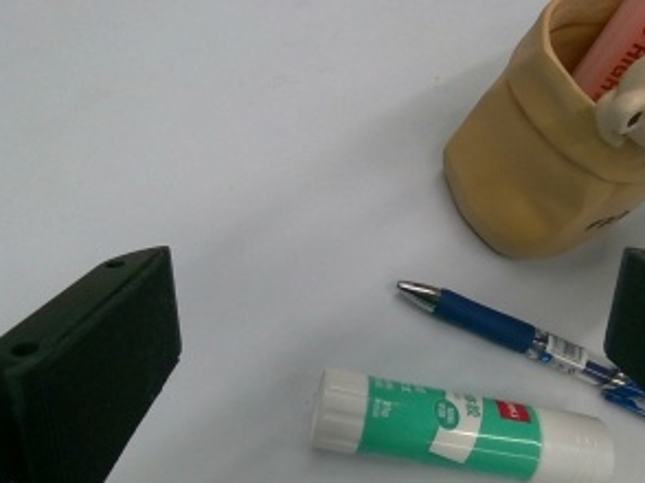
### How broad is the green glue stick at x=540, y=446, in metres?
0.021 metres

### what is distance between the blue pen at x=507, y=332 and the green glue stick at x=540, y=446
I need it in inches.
1.7 inches

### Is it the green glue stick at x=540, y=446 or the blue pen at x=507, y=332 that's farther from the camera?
the blue pen

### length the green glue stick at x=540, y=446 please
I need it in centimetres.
9.6 centimetres

